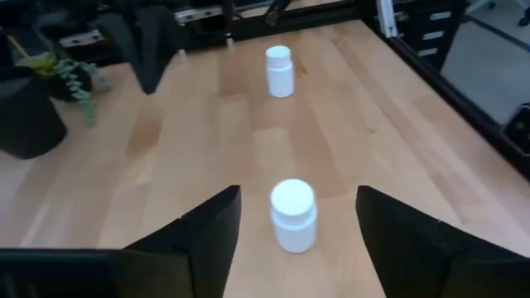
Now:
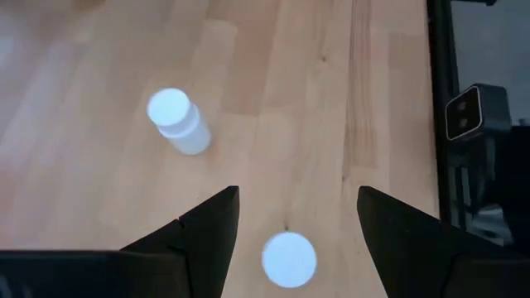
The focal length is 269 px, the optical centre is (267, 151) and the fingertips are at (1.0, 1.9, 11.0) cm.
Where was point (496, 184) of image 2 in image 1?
out of view
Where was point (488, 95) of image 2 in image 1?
out of view
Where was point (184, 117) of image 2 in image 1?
[310, 206]
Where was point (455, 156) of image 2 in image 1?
out of view
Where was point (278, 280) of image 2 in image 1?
out of view
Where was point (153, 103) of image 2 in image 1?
[275, 194]
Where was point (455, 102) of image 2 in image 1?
[511, 125]
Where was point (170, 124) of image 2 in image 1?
[298, 213]
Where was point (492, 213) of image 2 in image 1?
out of view
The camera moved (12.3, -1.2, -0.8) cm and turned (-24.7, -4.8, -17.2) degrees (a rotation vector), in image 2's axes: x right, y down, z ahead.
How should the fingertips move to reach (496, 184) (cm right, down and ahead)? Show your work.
Same point in image 1: out of view, so can't triangulate
Estimated depth ≈ 23.7 cm
Right of the camera ≈ 20.5 cm
Down from the camera ≈ 2.9 cm
From the fingertips = (right, down, depth) − fingertips = (20.5, 2.9, 23.7) − (1.0, 1.9, 11.0) = (19.5, 1.0, 12.7) cm
Between the fingers? no
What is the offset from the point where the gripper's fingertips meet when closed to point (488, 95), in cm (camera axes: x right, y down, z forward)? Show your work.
Same point in image 1: out of view, so can't triangulate
Estimated depth ≈ 22.9 cm
Right of the camera ≈ 19.0 cm
Down from the camera ≈ -4.9 cm
From the fingertips = (right, down, depth) − fingertips = (19.0, -4.9, 22.9) − (1.0, 1.9, 11.0) = (18.0, -6.8, 11.9) cm
Between the fingers? no
